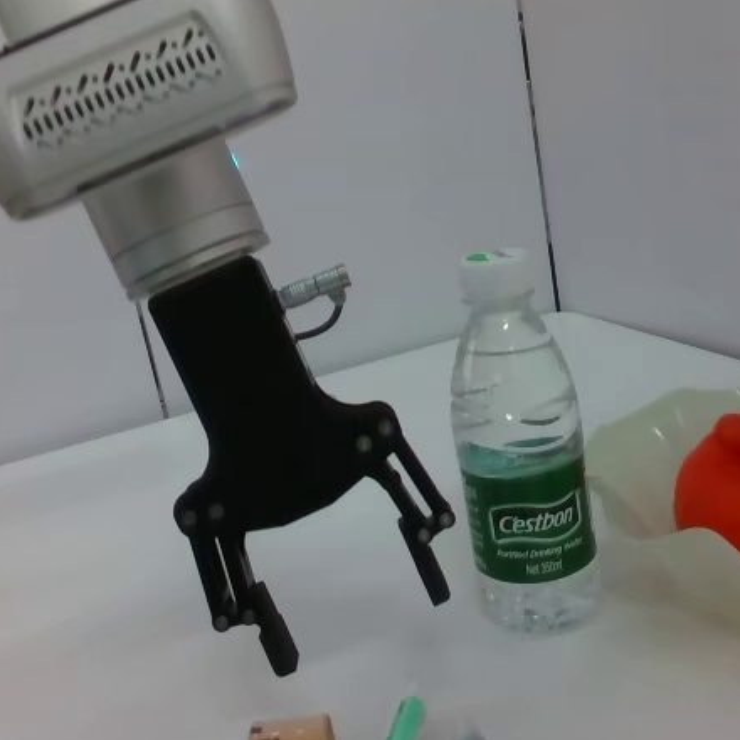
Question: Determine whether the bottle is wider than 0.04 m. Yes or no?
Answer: yes

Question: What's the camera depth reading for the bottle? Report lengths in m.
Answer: 0.451

